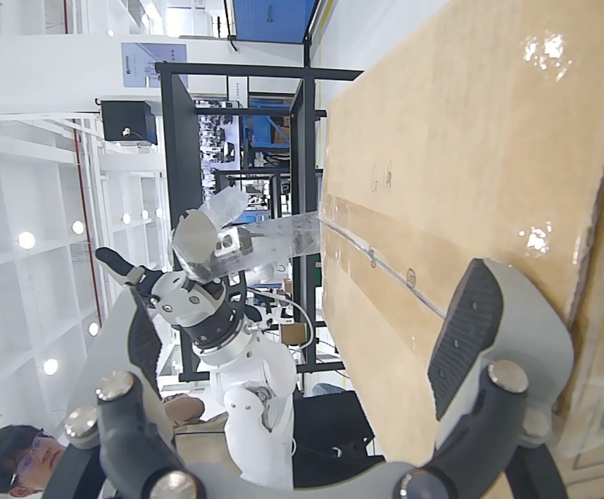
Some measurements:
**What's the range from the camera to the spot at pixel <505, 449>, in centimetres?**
6.1

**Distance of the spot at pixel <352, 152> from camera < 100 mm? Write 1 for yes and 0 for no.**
0

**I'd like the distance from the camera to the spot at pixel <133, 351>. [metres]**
0.089

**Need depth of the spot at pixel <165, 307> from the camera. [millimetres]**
383

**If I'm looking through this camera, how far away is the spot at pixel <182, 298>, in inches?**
14.5

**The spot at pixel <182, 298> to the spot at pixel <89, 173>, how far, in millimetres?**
4984

